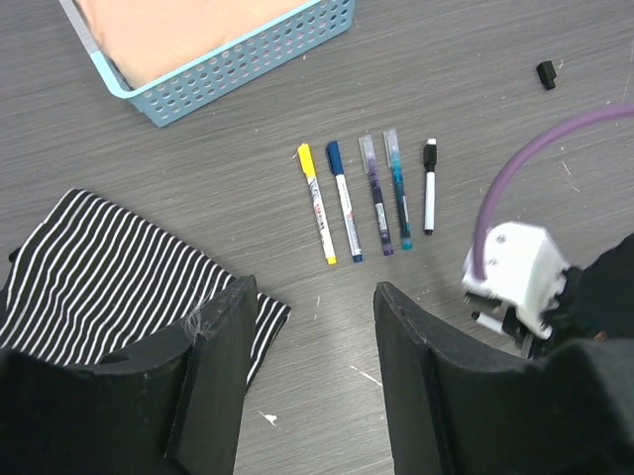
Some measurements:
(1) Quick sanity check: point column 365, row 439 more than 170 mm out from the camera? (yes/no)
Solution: Yes
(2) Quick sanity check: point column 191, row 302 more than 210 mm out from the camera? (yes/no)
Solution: Yes
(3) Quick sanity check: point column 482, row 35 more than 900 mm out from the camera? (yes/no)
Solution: No
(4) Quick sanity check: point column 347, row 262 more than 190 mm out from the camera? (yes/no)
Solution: Yes
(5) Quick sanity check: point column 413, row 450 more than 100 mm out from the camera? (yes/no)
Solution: No
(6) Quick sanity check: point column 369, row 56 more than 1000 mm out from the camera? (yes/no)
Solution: No
